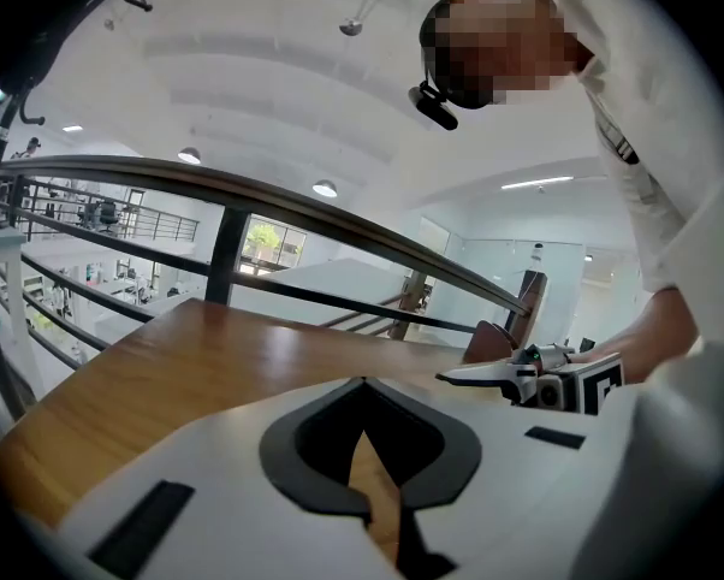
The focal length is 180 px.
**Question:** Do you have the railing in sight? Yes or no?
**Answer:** yes

